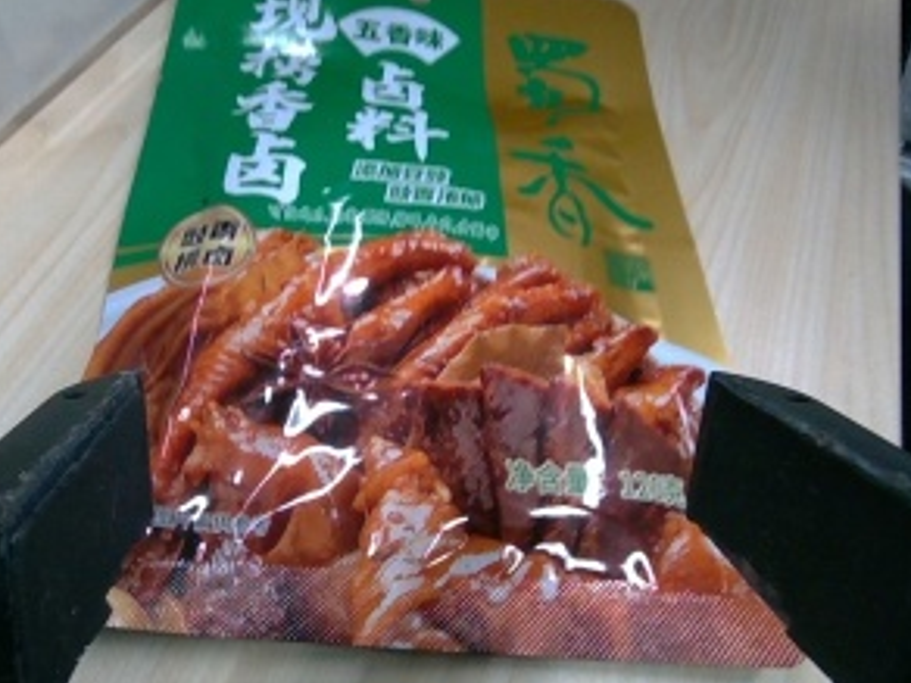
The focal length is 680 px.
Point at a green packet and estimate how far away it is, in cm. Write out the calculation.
Position in the image: (410, 316)
Endpoints: (104, 329), (716, 329)
Apparent size = 716 - 104 = 612 px
Real size ~ 15.7 cm
Depth = focal length * real size / apparent size = 680 * 15.7 / 612 = 17.4 cm
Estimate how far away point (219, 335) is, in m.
0.159
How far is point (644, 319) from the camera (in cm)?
17.5
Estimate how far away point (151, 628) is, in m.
0.128
